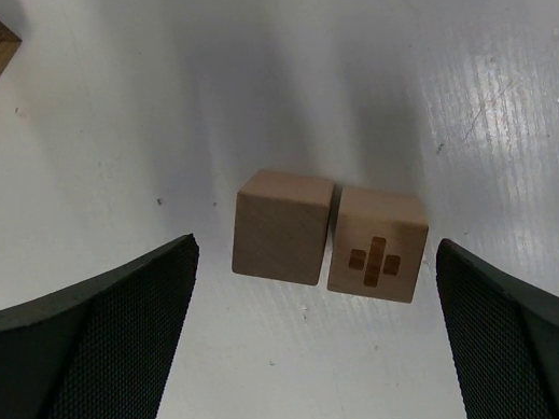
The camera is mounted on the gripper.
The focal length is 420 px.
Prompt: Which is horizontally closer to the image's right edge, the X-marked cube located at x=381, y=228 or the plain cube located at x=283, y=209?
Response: The X-marked cube.

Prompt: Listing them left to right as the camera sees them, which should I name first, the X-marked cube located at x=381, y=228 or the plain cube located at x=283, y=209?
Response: The plain cube.

